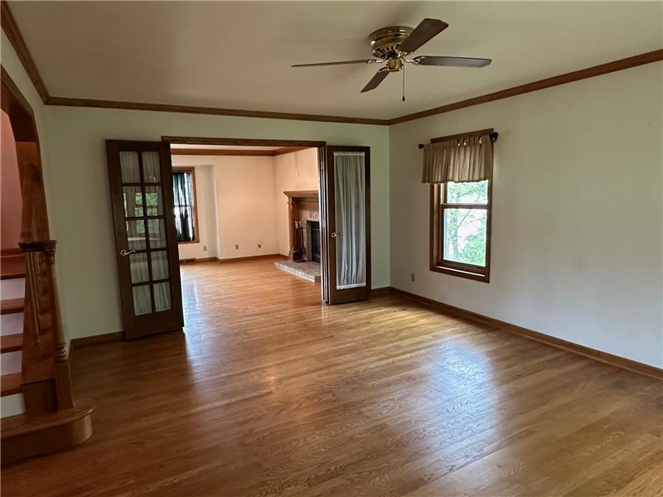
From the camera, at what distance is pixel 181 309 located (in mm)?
4660

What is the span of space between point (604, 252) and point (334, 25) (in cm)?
287

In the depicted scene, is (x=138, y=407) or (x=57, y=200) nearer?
(x=138, y=407)

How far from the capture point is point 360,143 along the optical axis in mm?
5609

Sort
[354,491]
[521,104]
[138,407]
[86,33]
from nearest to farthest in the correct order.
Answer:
[354,491] → [86,33] → [138,407] → [521,104]

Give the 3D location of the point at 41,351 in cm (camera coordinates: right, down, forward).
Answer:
(-190, 68, 268)

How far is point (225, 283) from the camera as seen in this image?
7.00 meters

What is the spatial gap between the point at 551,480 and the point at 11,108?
151 inches

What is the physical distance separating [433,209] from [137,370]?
3.71 meters

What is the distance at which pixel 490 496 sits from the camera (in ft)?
6.68

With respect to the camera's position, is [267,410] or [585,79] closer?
[267,410]

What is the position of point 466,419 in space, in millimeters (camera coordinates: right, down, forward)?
(896, 1139, 2721)

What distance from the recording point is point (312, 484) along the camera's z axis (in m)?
2.15

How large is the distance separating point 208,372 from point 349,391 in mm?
1265

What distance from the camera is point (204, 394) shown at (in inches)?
124

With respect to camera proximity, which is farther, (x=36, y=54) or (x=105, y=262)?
(x=105, y=262)

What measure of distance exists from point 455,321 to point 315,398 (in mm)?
2323

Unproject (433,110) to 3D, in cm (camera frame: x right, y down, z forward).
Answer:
(124, -167, 495)

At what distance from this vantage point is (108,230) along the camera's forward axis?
4.29 metres

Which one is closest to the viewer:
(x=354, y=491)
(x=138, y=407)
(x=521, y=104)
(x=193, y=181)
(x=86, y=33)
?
(x=354, y=491)

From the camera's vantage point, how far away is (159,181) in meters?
4.38

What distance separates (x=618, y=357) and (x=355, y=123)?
3.94 m

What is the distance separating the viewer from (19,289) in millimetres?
3102
